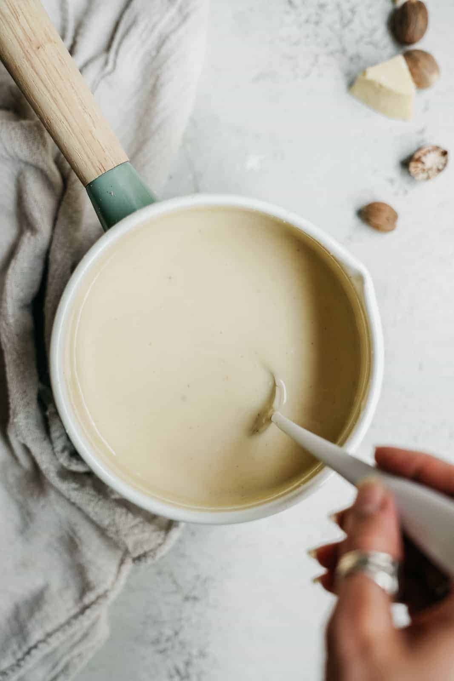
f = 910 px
Would you say the cube of butter is wider than 7.9 cm? (Y/N) Answer: N.
the green handle ferrule broader than 1 cm
(Y/N) Answer: Y.
Could you estimate how far the cube of butter is from the camera? [centimeters] Answer in a sentence. Answer: Relative to the camera, the cube of butter sits at a depth of 49.4 cm.
What is the real-world size of the silver ring at x=371, y=568 at its longest? [centimeters] Answer in a sentence. Answer: Taking its longest dimension, the silver ring at x=371, y=568 measures about 2.2 cm.
